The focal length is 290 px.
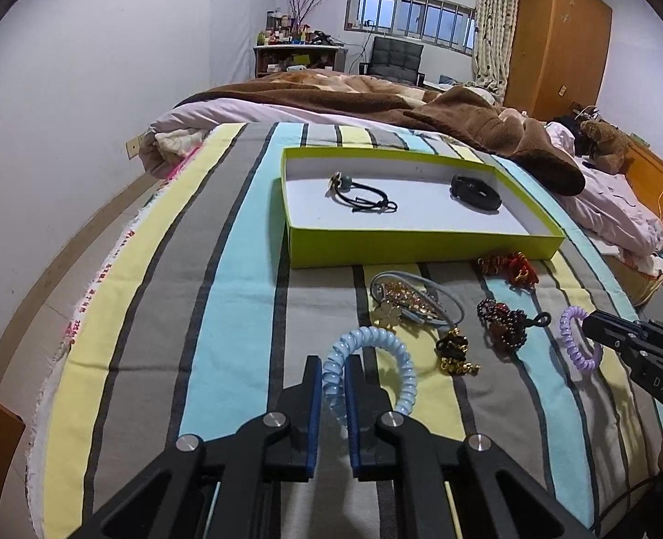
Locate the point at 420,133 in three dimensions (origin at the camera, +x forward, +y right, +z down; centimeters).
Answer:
(58.5, 20.5, -31.8)

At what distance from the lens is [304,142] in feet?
1.231

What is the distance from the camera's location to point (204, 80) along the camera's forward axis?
4.611ft

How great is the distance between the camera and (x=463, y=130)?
0.630 metres

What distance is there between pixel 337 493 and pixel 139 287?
0.587 feet

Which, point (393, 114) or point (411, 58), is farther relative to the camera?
point (411, 58)

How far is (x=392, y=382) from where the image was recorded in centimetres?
14.1

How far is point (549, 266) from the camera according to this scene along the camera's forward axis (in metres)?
0.235

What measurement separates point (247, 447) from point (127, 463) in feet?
0.328

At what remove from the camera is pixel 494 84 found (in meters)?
1.791

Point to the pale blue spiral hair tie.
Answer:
[385, 347]

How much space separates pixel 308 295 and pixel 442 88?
259.1 cm

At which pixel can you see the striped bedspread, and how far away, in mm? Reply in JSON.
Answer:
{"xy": [225, 296], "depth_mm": 172}

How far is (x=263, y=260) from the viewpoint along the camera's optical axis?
7.77 inches

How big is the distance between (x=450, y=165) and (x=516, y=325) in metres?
0.231

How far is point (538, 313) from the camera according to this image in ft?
0.611

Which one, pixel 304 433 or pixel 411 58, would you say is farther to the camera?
pixel 411 58

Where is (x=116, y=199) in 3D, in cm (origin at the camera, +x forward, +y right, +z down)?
(103.8, -101.7, -35.3)

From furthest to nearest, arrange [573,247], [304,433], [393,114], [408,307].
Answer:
[393,114]
[573,247]
[408,307]
[304,433]
